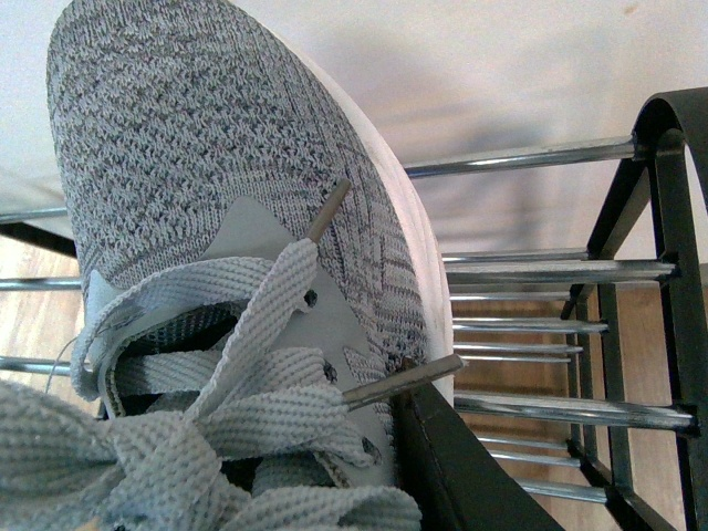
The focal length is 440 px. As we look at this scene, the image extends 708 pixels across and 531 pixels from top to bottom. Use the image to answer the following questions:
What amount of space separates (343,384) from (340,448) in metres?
0.014

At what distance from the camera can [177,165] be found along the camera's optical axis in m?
0.097

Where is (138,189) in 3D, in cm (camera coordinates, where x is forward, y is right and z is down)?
(9.6, -4.7, -1.8)

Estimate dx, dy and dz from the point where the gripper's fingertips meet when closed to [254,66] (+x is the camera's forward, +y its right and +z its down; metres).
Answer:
(0.007, -0.032, -0.072)

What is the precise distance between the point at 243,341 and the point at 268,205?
0.035 meters

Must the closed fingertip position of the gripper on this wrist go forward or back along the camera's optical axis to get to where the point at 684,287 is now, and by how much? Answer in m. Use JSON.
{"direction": "forward", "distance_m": 0.052}

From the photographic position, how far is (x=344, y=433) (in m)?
0.069

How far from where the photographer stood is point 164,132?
0.328 feet

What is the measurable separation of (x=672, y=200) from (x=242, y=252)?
0.518 feet

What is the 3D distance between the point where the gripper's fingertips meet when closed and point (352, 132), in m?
0.058

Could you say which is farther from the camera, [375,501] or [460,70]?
[460,70]

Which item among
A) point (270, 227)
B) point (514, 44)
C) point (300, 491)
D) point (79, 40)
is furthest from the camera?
point (514, 44)

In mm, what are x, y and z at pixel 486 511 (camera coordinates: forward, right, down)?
(59, 18, 33)

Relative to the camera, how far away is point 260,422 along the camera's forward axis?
6.4cm

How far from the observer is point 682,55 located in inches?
8.41

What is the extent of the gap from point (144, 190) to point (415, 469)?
7.9 centimetres

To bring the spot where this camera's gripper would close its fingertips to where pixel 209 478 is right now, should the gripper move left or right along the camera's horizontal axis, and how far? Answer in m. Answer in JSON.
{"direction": "left", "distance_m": 0.027}

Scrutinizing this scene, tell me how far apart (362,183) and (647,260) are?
13.1 cm

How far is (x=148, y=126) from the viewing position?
0.331ft

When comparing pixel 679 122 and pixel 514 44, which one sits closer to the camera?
pixel 679 122

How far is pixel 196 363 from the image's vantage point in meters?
0.075

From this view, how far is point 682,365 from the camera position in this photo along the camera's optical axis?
0.483 feet

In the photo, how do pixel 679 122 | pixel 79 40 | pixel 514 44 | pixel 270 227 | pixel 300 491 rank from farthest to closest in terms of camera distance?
1. pixel 514 44
2. pixel 679 122
3. pixel 79 40
4. pixel 270 227
5. pixel 300 491

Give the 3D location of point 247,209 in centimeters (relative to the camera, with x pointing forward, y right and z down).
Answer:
(9.1, -2.2, -1.3)

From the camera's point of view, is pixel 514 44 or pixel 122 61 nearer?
pixel 122 61

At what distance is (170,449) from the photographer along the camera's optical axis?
0.188 ft

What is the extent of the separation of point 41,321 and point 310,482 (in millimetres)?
928
